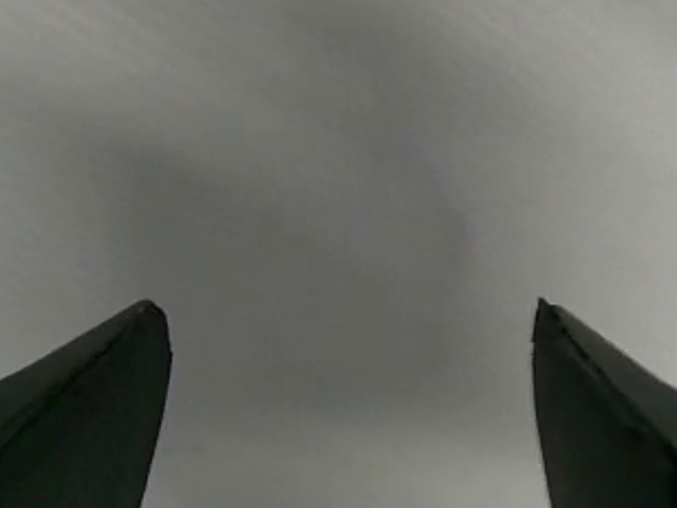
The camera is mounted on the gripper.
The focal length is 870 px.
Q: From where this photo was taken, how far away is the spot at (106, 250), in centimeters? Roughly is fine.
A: approximately 19 cm
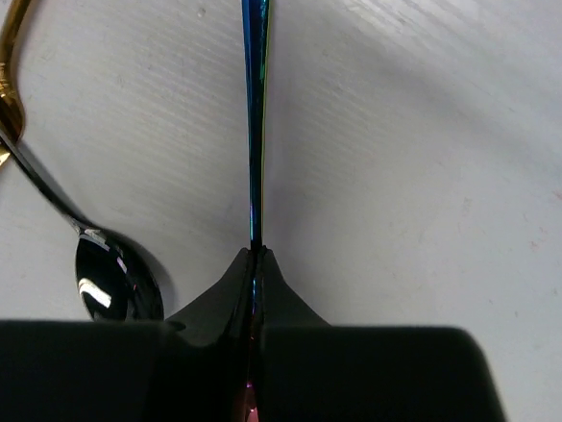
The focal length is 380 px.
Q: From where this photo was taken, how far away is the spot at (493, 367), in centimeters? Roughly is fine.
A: approximately 18 cm
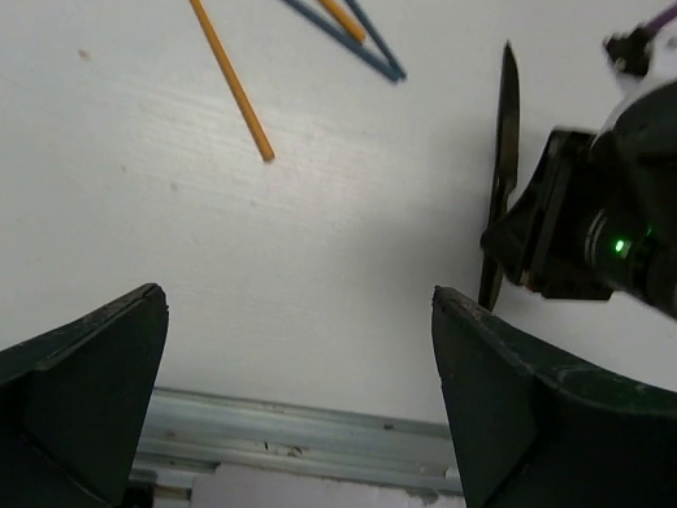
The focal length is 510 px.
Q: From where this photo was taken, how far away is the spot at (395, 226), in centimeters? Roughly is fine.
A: approximately 38 cm
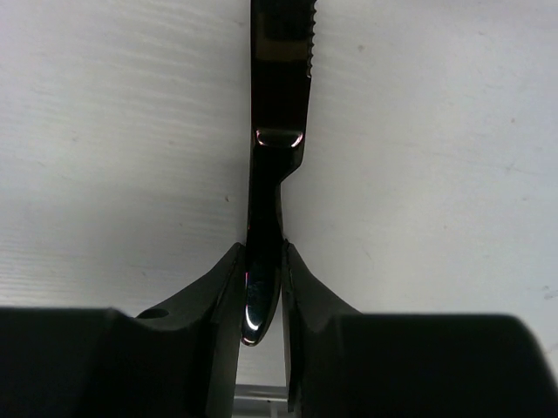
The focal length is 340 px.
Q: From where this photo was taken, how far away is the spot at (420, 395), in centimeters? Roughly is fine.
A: approximately 3 cm
